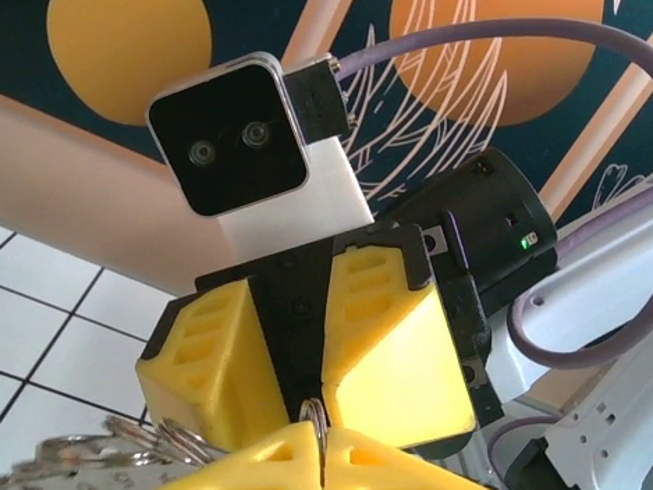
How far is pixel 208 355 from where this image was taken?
13.2 centimetres

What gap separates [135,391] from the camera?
0.490 m

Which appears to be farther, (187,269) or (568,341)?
(187,269)

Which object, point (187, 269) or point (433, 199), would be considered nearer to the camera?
point (433, 199)

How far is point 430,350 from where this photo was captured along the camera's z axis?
11.8cm

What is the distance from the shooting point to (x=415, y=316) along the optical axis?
0.382ft

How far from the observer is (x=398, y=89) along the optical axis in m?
0.628

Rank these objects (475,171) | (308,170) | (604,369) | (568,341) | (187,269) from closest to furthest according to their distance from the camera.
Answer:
(308,170)
(475,171)
(568,341)
(187,269)
(604,369)

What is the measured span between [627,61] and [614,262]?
436 millimetres

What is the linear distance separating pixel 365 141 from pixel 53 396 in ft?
1.389

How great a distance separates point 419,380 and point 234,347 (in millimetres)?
45

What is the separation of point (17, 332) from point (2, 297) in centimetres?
4.8

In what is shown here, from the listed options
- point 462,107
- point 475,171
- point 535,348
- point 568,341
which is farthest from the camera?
point 462,107

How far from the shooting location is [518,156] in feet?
2.191

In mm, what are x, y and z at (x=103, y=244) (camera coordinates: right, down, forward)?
(-287, -1, 700)

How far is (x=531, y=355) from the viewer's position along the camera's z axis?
275 millimetres

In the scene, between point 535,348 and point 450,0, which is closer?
point 535,348

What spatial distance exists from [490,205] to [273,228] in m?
0.107

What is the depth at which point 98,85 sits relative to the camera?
61.6cm

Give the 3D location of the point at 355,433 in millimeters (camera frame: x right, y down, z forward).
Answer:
(5, 30, 87)

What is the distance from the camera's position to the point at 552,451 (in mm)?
453

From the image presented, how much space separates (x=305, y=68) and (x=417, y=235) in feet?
0.205

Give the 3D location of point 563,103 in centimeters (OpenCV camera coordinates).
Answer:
(27.1, -16.2, 64.0)
